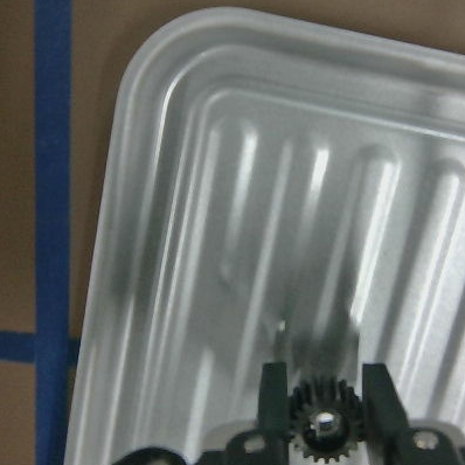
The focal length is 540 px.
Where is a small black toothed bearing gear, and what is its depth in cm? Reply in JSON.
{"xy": [324, 405], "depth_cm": 13.8}
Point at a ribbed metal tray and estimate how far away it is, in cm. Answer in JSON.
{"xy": [332, 199], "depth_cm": 15.4}
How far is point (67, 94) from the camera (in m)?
0.15
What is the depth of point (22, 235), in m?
0.16
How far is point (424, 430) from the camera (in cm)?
11.2
